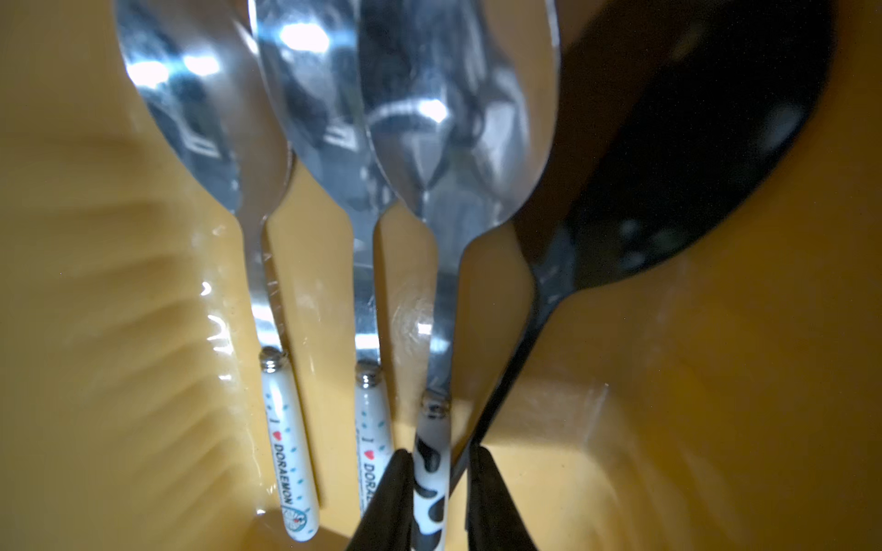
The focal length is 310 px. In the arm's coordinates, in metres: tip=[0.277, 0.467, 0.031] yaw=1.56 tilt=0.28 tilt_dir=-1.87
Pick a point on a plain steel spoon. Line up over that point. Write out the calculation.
Plain steel spoon: pixel (304, 31)
Where the gripper would land: (438, 458)
Error right in the image ≈ -0.027 m
Error up in the image ≈ 0.102 m
Image right, in the arm's axes = (cos(yaw), sin(yaw)) = (cos(1.56), sin(1.56)) = (0.011, 1.000)
Image up, in the arm's axes = (-sin(yaw), cos(yaw)) = (-1.000, 0.011)
Move = error right · image right + error up · image up = -0.027 · (0.011, 1.000) + 0.102 · (-1.000, 0.011) = (-0.102, -0.026) m
New position = tip + move = (0.277, 0.467) + (-0.102, -0.026) = (0.175, 0.441) m
Distance to move = √((-0.102)² + (-0.026)²) = 0.105 m
Already lined up (within 0.02 m)? 0.105 ≥ 0.02, so no
